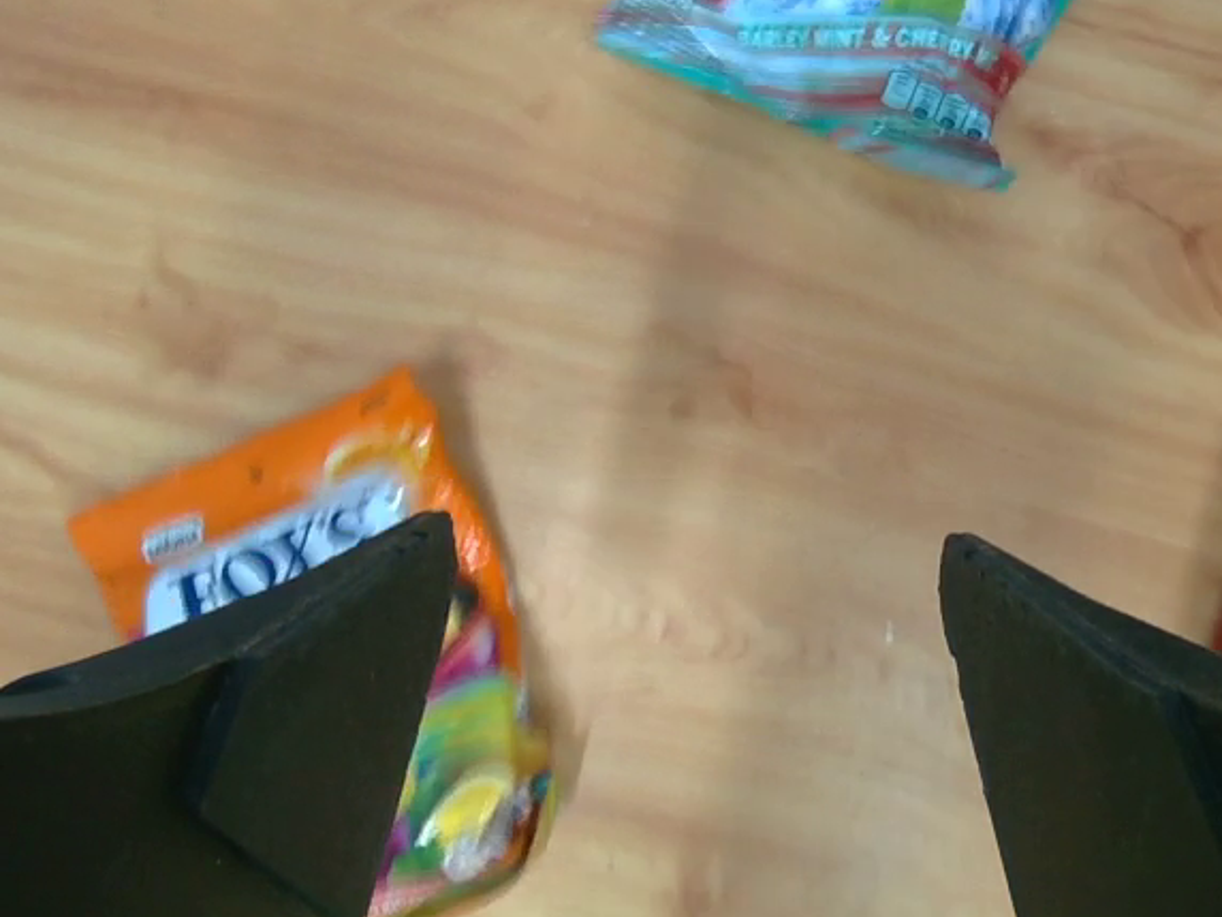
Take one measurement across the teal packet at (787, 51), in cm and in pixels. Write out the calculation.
Actual size ≈ 13.0 cm
Endpoints: (612, 51), (1037, 51)
Size in pixels = 1037 - 612 = 425 px
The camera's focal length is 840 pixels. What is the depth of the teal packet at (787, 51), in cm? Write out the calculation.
Distance = focal length * actual size / size in pixels = 840 * 13.0 / 425 = 25.7 cm
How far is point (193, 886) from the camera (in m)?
0.075
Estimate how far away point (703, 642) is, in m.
0.281
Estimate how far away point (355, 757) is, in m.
0.108
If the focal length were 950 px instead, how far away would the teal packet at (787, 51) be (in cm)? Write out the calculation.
Distance = focal length * actual size / size in pixels = 950 * 13.0 / 425 = 29.1 cm
